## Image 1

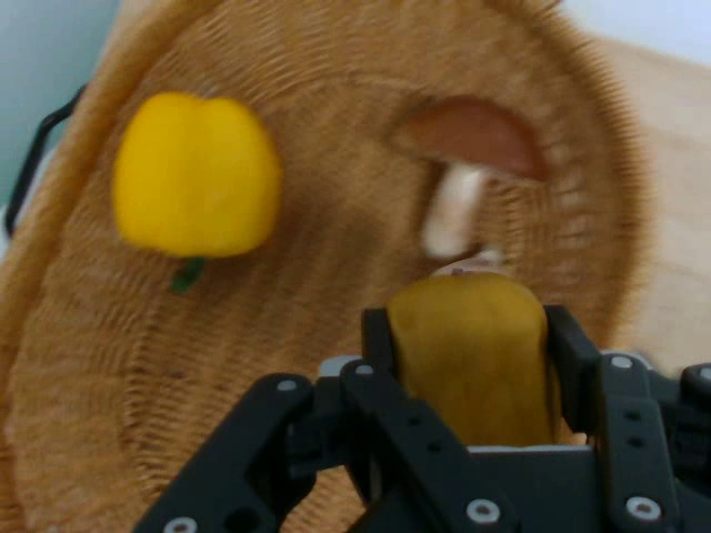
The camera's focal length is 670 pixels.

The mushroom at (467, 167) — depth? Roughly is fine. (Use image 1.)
33 centimeters.
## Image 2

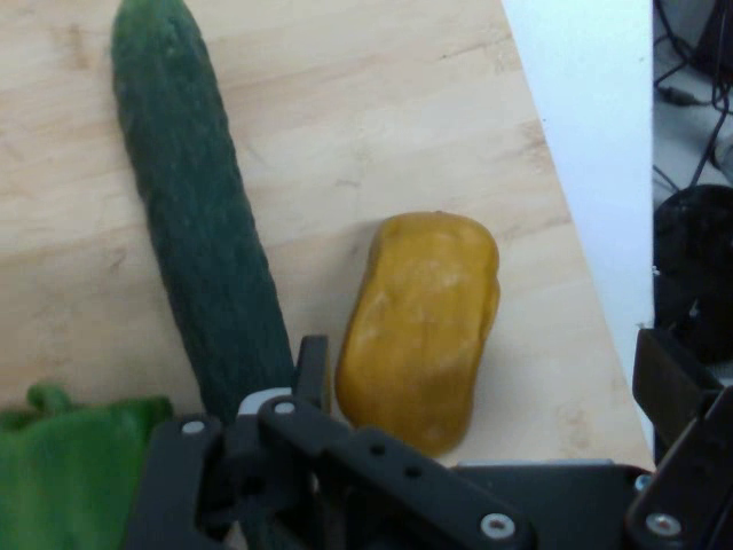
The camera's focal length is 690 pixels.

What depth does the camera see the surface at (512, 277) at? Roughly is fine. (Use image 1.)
36 centimeters.
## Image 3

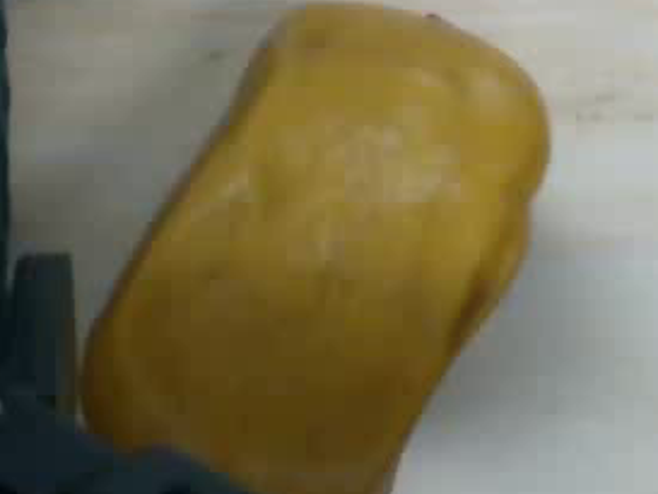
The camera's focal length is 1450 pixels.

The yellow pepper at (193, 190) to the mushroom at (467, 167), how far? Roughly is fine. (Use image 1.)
13 centimeters.
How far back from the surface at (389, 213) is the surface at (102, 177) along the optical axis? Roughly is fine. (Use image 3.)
4 centimeters.
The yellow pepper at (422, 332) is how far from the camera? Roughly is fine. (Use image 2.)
24 centimeters.
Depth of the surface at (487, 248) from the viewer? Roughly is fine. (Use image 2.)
25 centimeters.
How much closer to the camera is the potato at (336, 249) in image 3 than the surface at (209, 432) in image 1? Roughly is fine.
15 centimeters.
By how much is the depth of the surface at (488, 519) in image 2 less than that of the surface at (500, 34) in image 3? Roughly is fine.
17 centimeters.
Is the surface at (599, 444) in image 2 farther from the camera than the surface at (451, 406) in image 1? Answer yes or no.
Yes.
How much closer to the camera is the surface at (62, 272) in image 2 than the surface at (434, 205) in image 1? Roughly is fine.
6 centimeters.
